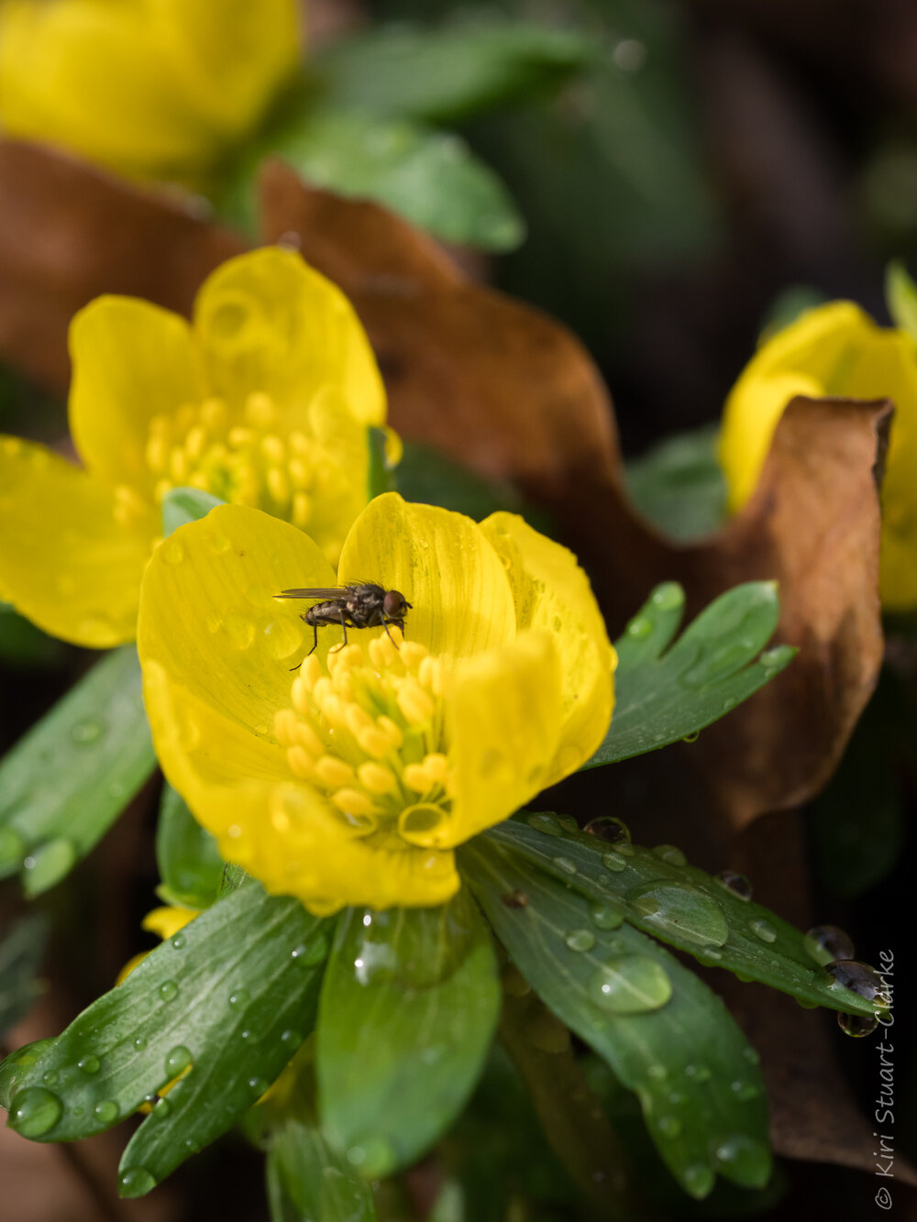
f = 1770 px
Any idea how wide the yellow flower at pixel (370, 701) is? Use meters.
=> 0.024
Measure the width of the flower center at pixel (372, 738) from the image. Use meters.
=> 0.011
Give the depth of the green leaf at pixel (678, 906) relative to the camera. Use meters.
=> 0.090
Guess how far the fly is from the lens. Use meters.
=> 0.094
